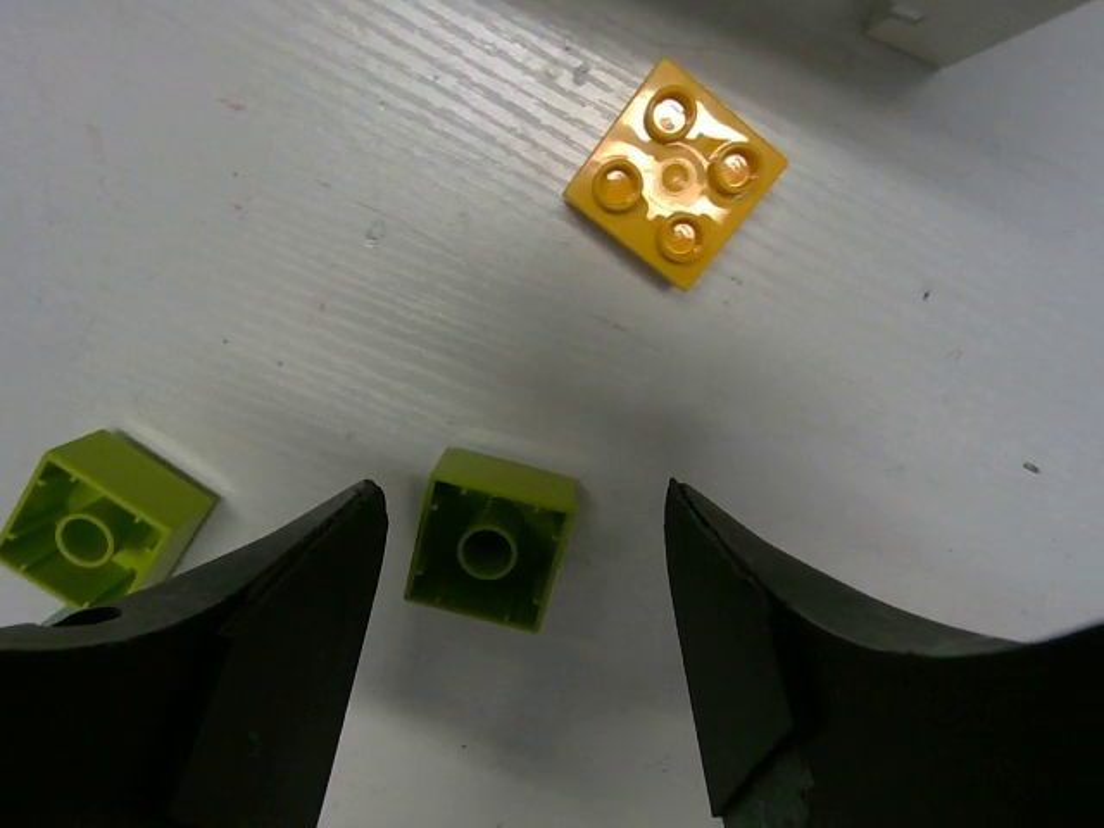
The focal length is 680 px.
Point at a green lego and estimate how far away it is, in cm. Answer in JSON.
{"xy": [495, 516], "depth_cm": 14.8}
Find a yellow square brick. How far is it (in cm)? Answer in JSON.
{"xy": [680, 171], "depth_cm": 12.9}
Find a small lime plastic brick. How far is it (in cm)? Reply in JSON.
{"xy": [106, 518], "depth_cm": 15.1}
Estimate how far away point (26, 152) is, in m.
0.15
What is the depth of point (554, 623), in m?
0.18
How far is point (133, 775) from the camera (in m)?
0.06
